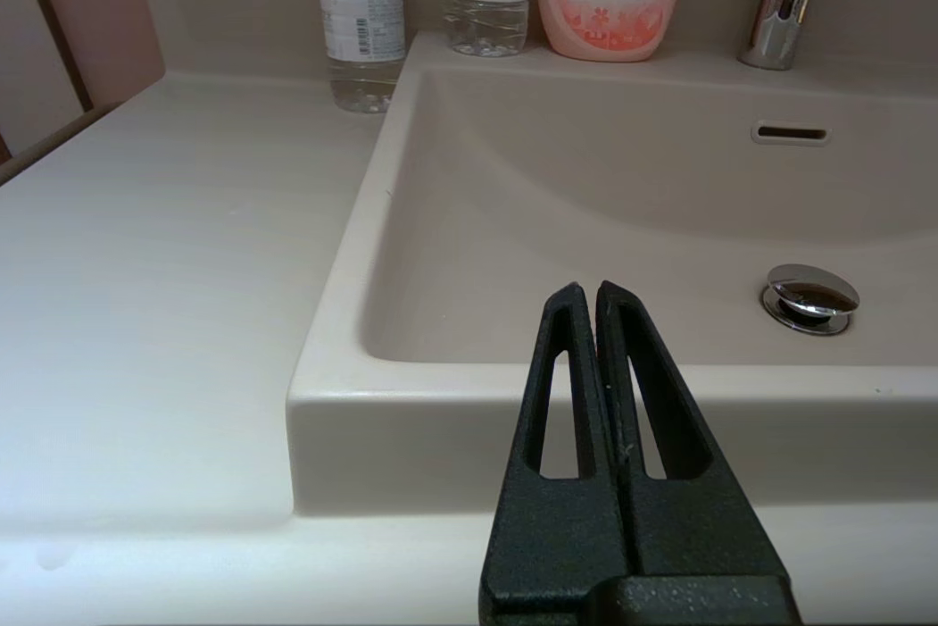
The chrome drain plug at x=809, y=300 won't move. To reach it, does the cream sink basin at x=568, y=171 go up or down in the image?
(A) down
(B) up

(A)

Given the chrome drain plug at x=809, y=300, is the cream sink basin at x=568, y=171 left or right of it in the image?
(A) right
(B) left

(B)

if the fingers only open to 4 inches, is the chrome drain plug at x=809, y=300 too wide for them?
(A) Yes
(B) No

(B)

